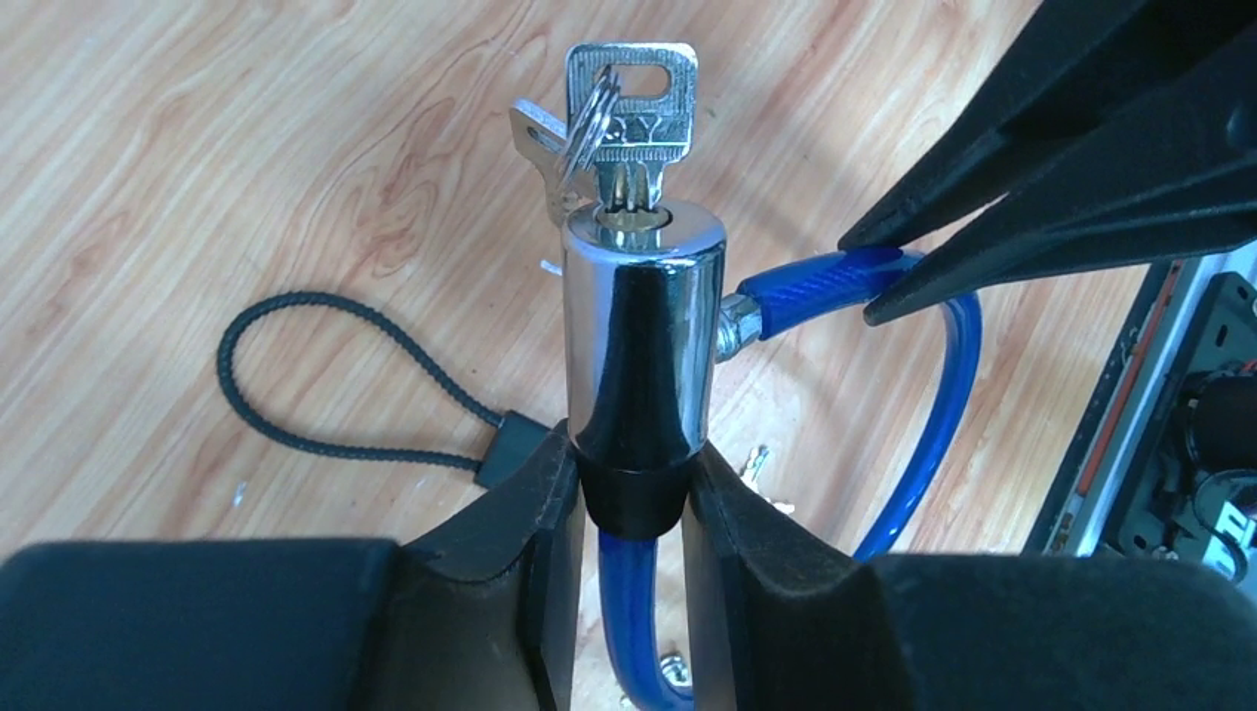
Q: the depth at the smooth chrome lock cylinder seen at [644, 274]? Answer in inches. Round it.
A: 3 in
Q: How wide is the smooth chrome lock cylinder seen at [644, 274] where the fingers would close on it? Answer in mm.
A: 24 mm
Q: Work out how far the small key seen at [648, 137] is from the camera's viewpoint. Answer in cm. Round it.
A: 9 cm
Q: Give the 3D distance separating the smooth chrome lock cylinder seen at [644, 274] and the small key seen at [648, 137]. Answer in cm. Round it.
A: 2 cm
